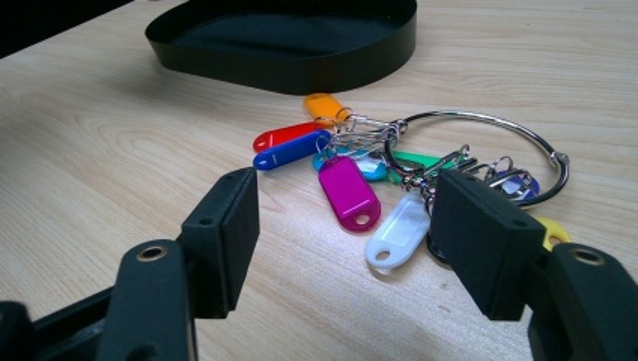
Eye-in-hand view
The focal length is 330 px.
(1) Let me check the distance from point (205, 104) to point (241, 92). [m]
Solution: ~0.03m
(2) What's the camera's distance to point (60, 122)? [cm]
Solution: ~29cm
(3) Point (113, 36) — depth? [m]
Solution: ~0.45m
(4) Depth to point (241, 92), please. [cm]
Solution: ~27cm
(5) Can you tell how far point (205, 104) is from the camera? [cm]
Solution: ~27cm
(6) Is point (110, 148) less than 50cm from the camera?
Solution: yes
